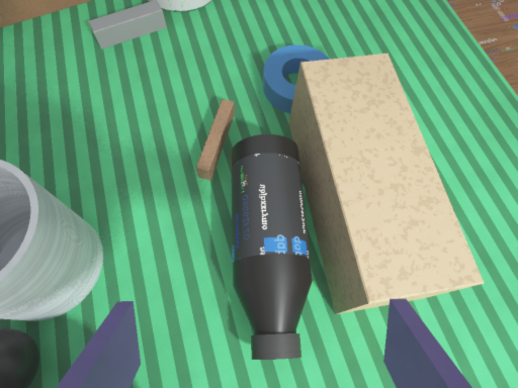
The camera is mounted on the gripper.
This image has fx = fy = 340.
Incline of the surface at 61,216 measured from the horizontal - 89 degrees
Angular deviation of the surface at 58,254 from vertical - 0 degrees
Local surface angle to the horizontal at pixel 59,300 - 89 degrees
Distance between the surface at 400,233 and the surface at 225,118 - 162 mm
